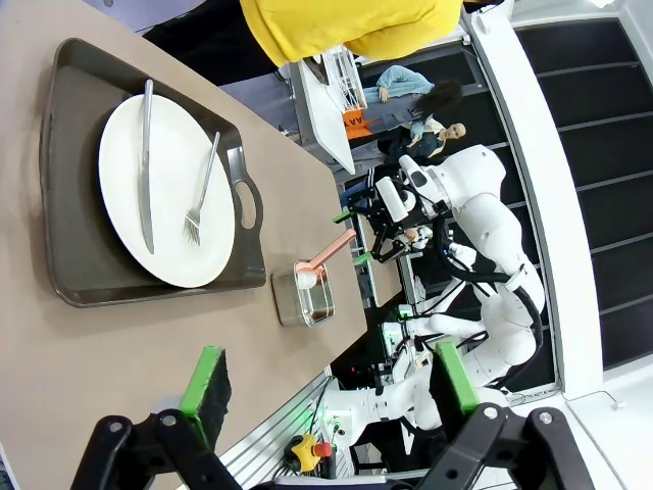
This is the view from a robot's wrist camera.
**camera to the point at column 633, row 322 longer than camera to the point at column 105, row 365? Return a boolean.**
true

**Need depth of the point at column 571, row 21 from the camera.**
359.4 cm

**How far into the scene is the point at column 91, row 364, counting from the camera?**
28.5 cm

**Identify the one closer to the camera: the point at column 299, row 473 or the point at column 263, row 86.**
the point at column 299, row 473

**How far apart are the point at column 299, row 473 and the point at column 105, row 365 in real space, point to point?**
69.8 cm

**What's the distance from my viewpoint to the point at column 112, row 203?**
33.3 cm

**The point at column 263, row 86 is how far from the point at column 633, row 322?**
522.9 cm

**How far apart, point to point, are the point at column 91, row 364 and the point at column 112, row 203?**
16.1 cm

